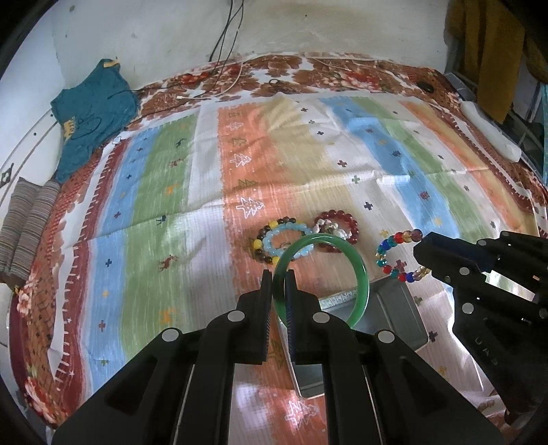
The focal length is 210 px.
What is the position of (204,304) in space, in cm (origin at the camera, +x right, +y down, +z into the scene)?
(-9.0, 9.8, 23.8)

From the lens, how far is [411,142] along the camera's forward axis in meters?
0.441

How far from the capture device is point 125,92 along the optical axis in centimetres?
55.9

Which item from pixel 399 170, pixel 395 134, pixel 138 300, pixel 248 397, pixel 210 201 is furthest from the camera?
pixel 395 134

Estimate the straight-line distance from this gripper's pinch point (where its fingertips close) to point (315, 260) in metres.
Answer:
0.160

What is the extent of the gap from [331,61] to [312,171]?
69.8 centimetres

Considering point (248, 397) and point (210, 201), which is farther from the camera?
point (210, 201)

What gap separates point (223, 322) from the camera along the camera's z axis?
0.072 metres

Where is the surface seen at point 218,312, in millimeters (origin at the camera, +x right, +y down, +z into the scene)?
(-71, 104, 232)

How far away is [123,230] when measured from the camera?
0.300 m

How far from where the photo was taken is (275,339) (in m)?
0.218

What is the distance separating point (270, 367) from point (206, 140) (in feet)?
1.495

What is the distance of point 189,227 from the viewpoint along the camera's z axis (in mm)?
302

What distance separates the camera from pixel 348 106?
0.529m

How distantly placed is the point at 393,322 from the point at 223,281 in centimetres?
21.9

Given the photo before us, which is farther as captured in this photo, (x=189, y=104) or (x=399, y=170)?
(x=189, y=104)

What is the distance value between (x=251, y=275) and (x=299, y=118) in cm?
40.1

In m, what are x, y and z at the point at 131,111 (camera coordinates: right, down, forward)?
(-0.542, -0.423, 0.557)

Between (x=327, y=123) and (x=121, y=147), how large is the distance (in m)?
0.593

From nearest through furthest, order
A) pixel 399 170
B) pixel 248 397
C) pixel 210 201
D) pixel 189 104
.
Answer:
1. pixel 248 397
2. pixel 210 201
3. pixel 399 170
4. pixel 189 104

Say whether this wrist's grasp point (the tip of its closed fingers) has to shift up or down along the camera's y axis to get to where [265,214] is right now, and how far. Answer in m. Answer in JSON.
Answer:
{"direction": "up", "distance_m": 0.051}

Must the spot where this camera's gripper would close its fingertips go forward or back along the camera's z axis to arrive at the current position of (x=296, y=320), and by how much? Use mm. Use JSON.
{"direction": "back", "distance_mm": 53}

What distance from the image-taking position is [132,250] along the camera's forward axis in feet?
0.934

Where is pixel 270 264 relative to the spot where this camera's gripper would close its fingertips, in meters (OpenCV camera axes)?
(-0.009, 0.017, 0.147)

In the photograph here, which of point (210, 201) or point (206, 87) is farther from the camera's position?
point (206, 87)

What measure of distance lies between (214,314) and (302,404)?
0.496 feet

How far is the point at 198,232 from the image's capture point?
0.991 ft
